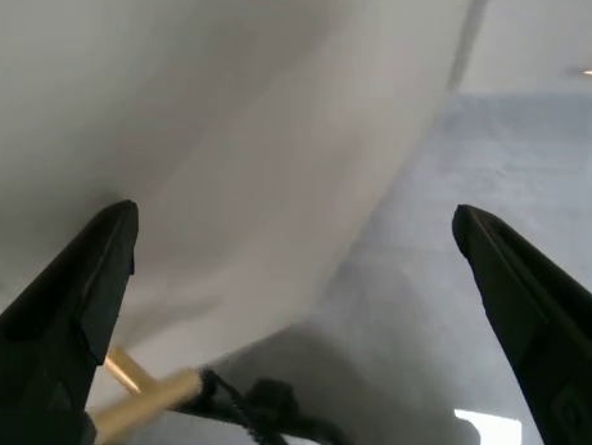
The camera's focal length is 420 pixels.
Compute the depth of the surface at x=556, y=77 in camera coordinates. 21 in
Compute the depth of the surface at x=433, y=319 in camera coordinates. 26 in
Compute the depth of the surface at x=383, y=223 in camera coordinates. 28 in
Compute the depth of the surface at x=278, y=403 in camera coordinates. 22 in
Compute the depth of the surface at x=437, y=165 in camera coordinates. 27 in
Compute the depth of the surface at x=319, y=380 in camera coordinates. 28 in
